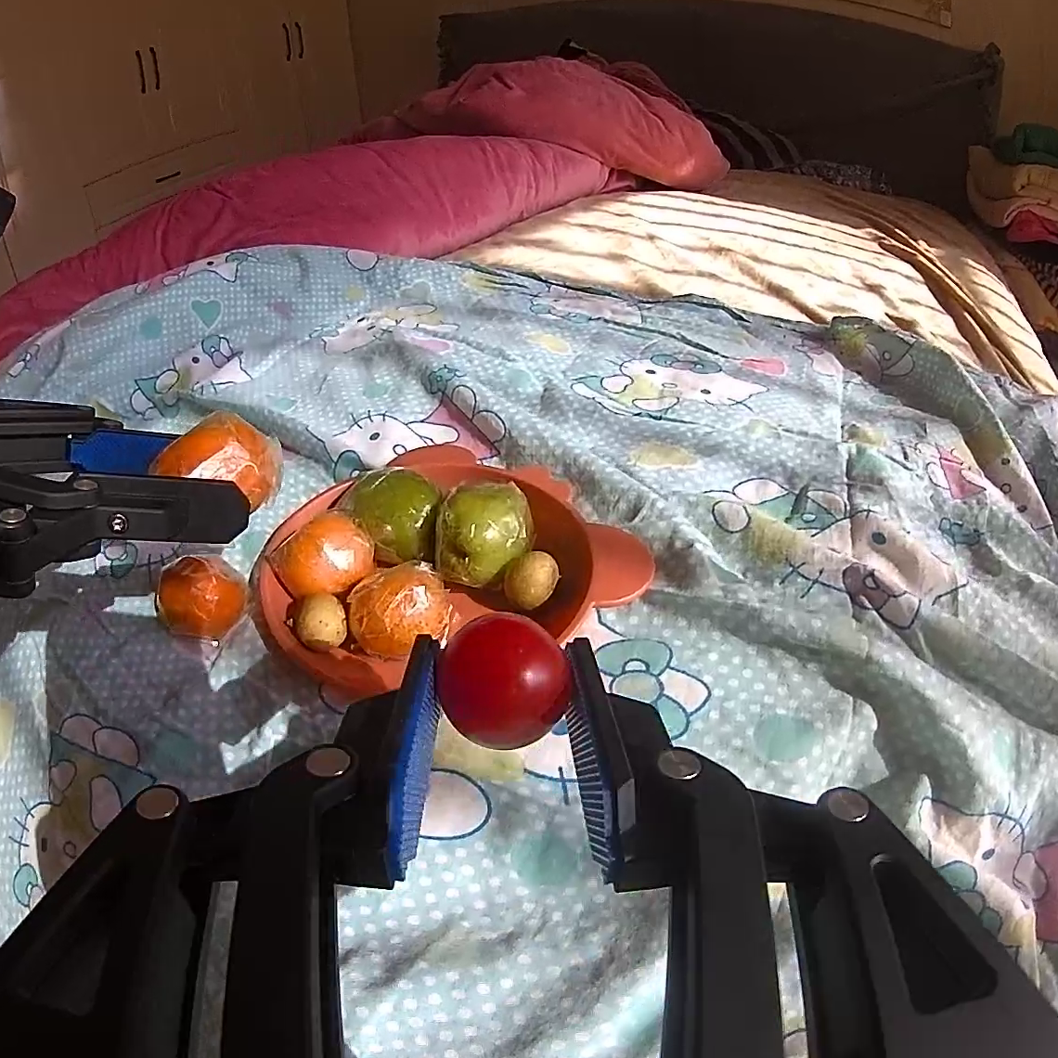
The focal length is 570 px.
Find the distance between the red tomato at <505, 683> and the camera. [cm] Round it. 10 centimetres.
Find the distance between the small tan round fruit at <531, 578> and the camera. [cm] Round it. 22 centimetres.
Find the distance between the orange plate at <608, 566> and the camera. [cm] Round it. 21 centimetres.
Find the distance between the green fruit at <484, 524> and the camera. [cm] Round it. 23 centimetres.
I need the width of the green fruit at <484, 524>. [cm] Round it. 4 centimetres.
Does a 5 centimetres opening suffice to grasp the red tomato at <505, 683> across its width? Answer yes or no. Yes.
